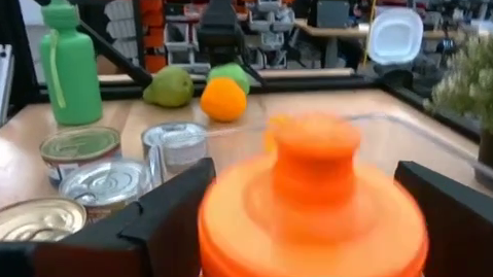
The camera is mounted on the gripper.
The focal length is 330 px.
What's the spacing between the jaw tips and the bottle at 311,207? About 0.042 m straight-line.
